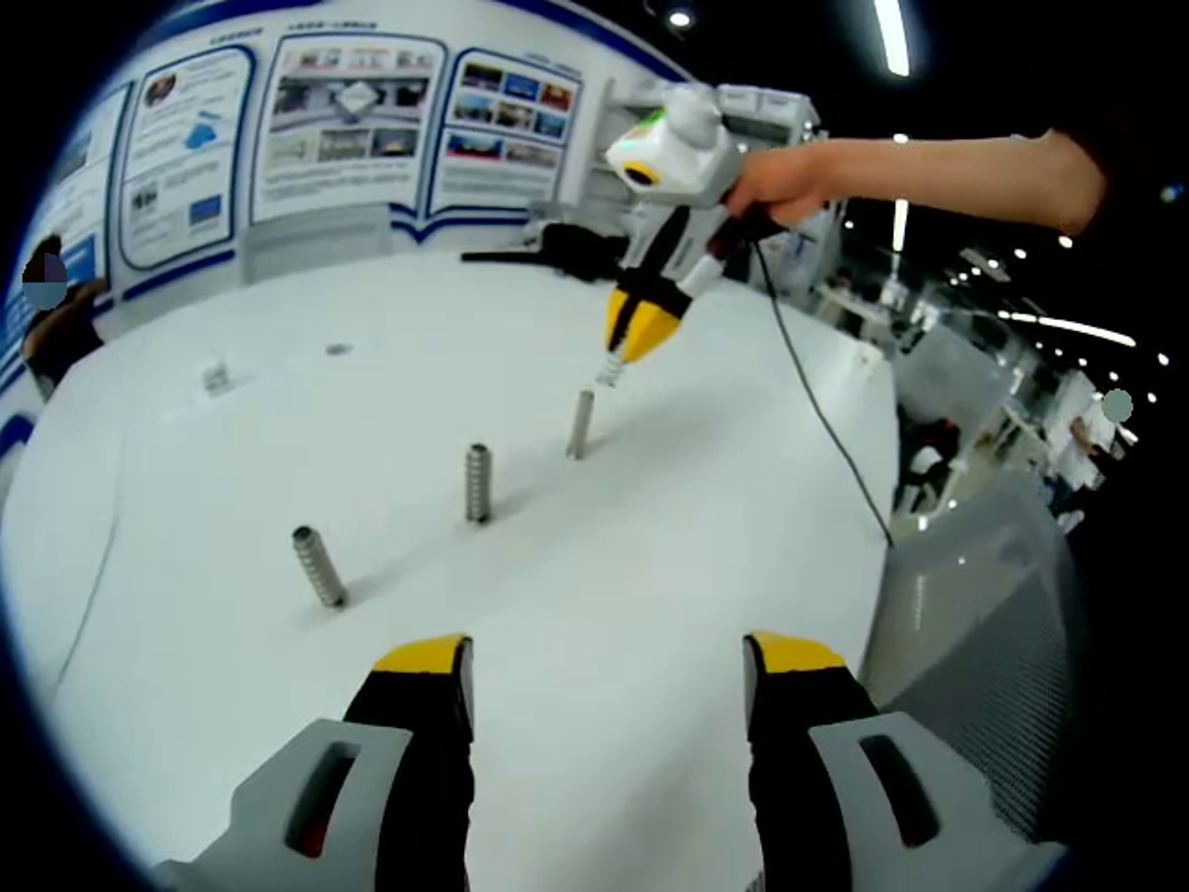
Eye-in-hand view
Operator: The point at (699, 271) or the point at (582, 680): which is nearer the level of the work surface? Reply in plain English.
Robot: It's the point at (582, 680).
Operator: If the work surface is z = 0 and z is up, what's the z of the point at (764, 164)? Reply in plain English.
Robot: It's 0.261 m up.
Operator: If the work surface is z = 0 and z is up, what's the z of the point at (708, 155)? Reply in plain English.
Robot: It's 0.247 m up.
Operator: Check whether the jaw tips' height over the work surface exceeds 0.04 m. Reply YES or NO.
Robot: YES
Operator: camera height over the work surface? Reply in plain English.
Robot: It's 0.196 m up.
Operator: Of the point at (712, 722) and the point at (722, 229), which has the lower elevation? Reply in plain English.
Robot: The point at (712, 722) is lower.
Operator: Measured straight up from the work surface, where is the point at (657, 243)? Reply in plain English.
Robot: Its height is 0.174 m.
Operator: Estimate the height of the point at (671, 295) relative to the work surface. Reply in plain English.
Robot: It's 0.145 m up.
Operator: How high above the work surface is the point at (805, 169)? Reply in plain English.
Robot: It's 0.272 m up.
